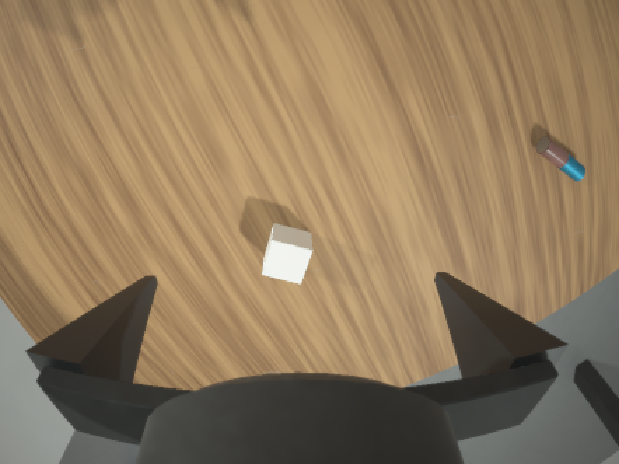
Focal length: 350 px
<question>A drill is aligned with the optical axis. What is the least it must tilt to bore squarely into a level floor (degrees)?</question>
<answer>25°</answer>
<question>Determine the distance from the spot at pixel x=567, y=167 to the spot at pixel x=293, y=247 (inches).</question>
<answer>8.3 inches</answer>
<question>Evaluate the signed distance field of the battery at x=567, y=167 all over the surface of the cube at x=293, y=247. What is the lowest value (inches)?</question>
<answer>6.9 inches</answer>
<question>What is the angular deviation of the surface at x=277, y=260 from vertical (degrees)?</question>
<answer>90°</answer>
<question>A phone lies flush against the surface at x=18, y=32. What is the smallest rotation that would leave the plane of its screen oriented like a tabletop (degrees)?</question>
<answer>0°</answer>
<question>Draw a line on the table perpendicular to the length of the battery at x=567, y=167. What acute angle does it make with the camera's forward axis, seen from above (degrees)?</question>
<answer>24°</answer>
